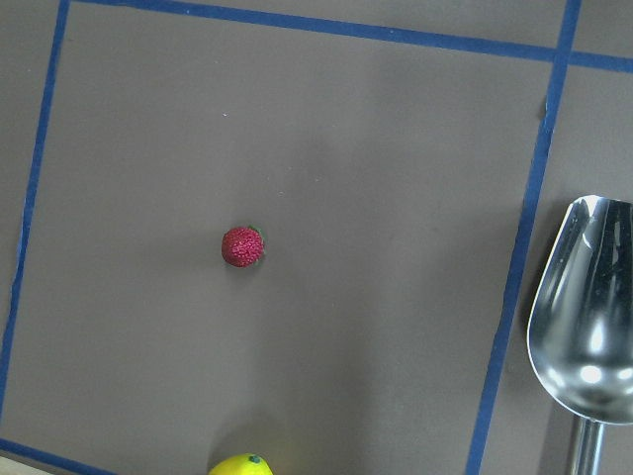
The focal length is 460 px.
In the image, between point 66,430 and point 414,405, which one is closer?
point 414,405

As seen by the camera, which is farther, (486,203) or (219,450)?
(219,450)

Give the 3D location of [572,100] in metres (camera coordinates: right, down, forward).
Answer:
(0.182, -0.096, 0.324)

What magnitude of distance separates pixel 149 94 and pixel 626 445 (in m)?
0.448

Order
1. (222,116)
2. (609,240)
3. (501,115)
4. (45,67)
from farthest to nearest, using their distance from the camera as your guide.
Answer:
(45,67) > (222,116) > (501,115) > (609,240)

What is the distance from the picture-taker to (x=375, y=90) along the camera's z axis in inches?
13.63

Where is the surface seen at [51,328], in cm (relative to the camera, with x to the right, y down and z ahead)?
(-22.8, 8.0, 39.3)

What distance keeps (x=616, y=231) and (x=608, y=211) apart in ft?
0.047

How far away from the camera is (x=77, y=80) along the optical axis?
15.16 inches

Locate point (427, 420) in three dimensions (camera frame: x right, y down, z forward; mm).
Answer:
(84, 139, 344)

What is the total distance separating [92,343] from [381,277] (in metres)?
0.250

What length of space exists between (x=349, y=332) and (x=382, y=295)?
3.9 cm

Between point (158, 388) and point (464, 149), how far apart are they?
309 mm

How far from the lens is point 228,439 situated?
0.369m

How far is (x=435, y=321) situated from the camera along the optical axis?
342 mm

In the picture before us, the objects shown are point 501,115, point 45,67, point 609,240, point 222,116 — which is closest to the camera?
point 609,240

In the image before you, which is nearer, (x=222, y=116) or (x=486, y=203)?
(x=486, y=203)

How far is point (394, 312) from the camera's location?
0.347 meters

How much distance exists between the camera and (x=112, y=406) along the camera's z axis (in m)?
0.385

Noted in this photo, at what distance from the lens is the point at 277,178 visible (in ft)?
1.179

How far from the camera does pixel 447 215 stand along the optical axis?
1.113 feet

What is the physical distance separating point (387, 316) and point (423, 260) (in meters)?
0.050

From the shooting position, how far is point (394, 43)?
343mm
